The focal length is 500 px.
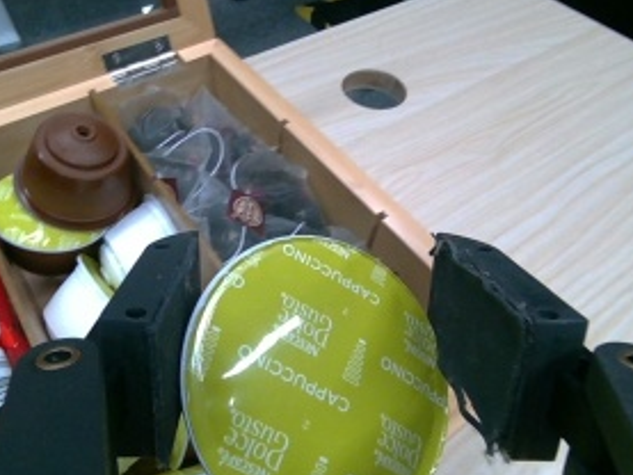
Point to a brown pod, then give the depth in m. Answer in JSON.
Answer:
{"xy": [76, 170], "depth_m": 0.194}

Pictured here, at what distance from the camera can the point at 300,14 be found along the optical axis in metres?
1.60

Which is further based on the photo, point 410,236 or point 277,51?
point 277,51

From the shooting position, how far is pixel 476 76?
1.353ft

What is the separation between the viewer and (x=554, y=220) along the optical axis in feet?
1.07

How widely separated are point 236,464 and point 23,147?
21.9 cm

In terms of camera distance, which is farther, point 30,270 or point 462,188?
point 462,188

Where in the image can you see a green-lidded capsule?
(316, 377)

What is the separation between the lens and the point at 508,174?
34.6 centimetres

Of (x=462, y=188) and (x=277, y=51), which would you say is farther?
(x=277, y=51)

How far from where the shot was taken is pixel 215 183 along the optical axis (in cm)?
22.8

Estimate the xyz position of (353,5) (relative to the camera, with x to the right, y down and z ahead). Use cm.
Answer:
(10.8, -71.0, 154.2)

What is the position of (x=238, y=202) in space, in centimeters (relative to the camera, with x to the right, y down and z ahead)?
(-3.5, -1.6, 22.2)

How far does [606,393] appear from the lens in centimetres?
6.4

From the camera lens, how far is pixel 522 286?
0.273ft

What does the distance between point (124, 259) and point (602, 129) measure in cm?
35.6

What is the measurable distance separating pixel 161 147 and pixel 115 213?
45mm

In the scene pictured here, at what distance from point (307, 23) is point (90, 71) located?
1.49 metres

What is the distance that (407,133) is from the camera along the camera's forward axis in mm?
362
